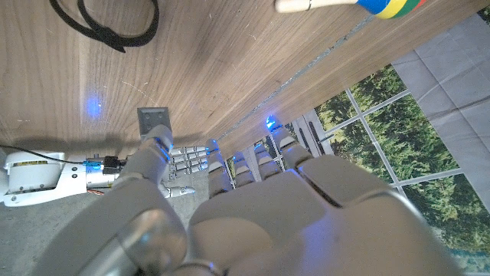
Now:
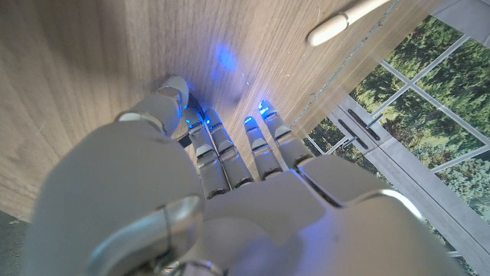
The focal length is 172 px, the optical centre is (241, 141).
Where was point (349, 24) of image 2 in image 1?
[311, 6]
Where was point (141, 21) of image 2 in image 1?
out of view
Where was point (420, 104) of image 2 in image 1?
[362, 135]
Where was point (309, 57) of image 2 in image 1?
[277, 30]
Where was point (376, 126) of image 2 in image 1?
[326, 143]
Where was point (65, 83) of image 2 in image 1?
out of view
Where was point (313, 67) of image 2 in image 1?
[280, 46]
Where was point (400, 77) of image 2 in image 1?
[355, 107]
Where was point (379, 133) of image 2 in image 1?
[326, 150]
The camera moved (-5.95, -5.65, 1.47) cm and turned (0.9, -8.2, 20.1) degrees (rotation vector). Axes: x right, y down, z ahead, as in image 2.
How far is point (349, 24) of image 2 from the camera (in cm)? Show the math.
Match in image 1: (311, 6)
Lens distortion: small, but non-square pixels can throw off triangulation
Depth ≈ 18.5 cm
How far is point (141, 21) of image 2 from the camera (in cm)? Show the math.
Match in image 1: out of view, so can't triangulate
Depth ≈ 9.6 cm
